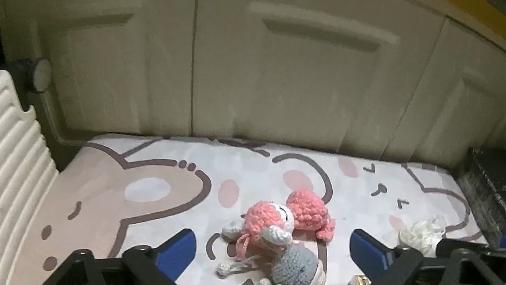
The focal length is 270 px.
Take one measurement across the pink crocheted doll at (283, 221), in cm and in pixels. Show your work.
Actual size ≈ 12.7 cm
Edge pixels: (223, 234), (328, 212)
Apparent size = √((328 - 223)² + (234 - 212)²) = 107 px
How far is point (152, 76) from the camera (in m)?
0.365
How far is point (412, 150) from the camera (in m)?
0.495
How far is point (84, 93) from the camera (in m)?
0.364
